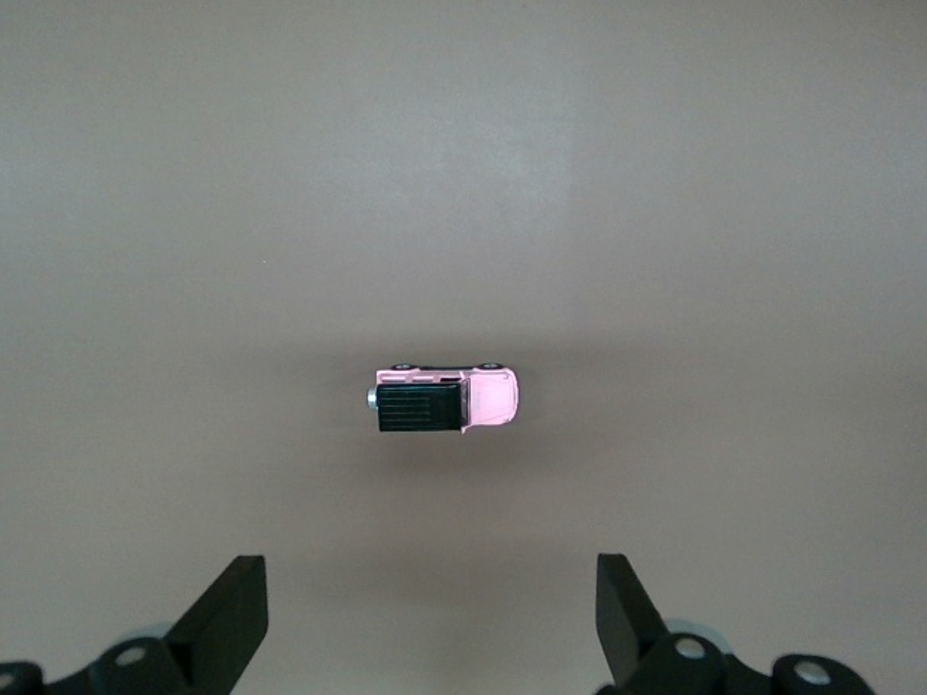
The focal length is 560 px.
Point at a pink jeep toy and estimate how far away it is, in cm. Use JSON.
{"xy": [413, 398], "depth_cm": 47.1}
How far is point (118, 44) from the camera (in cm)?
47.0
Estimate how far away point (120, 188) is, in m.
0.493
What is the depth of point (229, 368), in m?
0.523
